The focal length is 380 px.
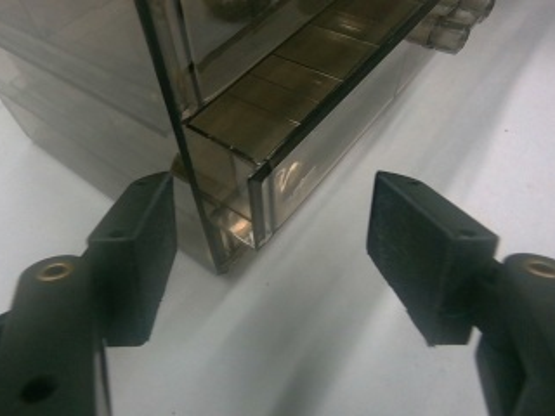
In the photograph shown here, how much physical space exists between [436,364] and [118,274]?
10.3 cm

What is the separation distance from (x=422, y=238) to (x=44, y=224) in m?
0.15

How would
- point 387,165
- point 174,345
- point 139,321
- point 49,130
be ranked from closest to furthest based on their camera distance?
point 139,321 → point 174,345 → point 49,130 → point 387,165

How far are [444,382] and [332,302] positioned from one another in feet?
0.14

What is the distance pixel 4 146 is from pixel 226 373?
16.5 centimetres

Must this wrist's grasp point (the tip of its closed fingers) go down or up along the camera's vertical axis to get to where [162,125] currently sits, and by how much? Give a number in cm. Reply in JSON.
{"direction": "up", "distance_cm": 2.1}

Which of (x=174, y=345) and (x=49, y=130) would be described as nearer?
(x=174, y=345)

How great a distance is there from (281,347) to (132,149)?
0.258 ft

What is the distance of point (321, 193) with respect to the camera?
164 mm

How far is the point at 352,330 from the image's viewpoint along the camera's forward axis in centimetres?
12.9

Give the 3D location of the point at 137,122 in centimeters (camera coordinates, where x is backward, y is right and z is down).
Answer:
(-9.0, -3.4, -2.1)

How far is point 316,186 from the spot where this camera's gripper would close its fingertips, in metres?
0.05

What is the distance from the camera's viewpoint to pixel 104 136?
111mm

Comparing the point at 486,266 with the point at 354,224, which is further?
the point at 354,224

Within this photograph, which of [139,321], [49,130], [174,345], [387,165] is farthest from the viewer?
[387,165]

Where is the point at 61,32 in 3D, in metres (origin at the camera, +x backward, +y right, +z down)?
(-0.084, -0.051, -0.041)

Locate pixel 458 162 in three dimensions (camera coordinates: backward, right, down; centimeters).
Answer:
(-17.4, 8.0, -2.1)

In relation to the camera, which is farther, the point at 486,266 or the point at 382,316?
the point at 382,316

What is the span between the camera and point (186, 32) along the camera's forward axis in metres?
0.07

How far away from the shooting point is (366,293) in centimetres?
13.7

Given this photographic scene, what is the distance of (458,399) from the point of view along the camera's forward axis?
0.382ft

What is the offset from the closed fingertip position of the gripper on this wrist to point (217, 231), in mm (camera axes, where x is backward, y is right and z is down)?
(-7, -20, 5)

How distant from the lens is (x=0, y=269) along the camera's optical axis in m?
0.14

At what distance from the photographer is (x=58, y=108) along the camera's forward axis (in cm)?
12.0

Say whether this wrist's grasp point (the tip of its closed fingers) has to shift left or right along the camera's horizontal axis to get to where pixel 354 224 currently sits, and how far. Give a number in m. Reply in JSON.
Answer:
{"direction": "right", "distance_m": 0.030}

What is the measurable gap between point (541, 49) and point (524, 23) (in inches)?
1.15

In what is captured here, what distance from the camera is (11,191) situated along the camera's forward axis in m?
0.17
